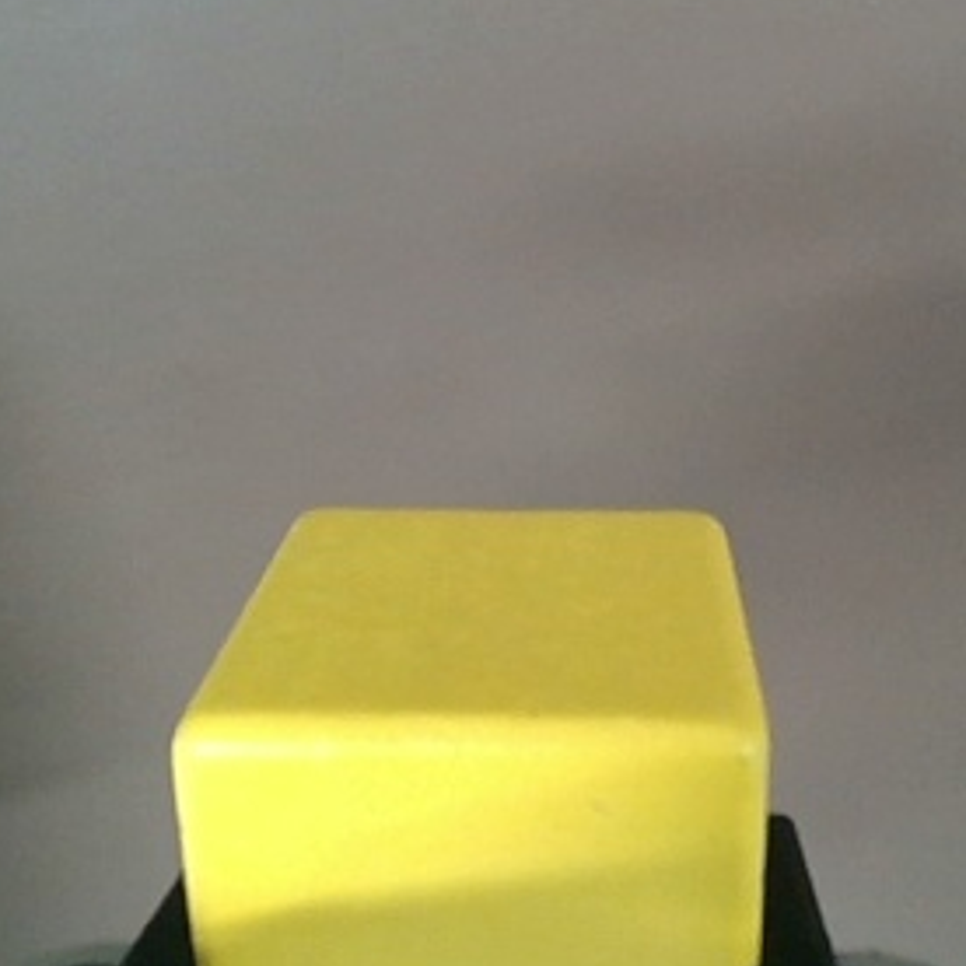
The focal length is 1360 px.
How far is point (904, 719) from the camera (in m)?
0.496
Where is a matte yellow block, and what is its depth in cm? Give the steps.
Position in the image: (474, 733)
Edge pixels: (183, 850), (761, 850)
Size in pixels = 761 - 183 = 578 px
Actual size ~ 4.8 cm
Depth = focal length * actual size / size in pixels = 1360 * 4.8 / 578 = 11.3 cm
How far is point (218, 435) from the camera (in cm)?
44.7
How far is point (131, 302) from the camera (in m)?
0.431
